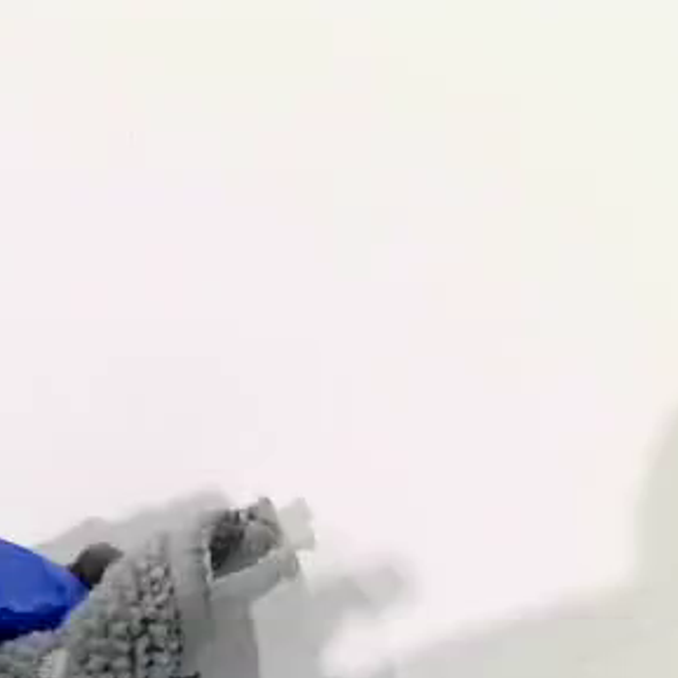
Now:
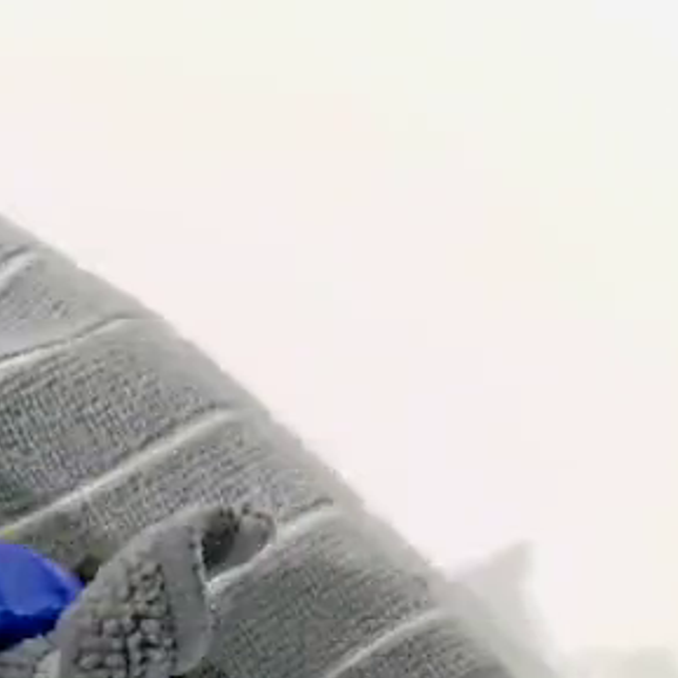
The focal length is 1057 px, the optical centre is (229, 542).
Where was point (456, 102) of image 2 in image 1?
out of view
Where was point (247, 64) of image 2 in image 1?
out of view
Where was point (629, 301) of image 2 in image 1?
out of view
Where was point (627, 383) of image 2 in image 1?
out of view
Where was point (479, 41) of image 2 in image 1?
out of view
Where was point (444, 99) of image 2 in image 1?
out of view
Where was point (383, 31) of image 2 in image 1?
out of view
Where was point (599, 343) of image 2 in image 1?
out of view
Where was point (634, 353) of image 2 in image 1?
out of view
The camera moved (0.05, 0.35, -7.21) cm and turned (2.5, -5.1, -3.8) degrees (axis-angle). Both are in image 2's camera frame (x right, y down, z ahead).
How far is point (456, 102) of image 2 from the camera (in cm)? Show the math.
Same point in image 1: out of view, so can't triangulate
Estimated depth ≈ 17.9 cm
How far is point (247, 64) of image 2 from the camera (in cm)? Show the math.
Same point in image 1: out of view, so can't triangulate
Estimated depth ≈ 19.3 cm
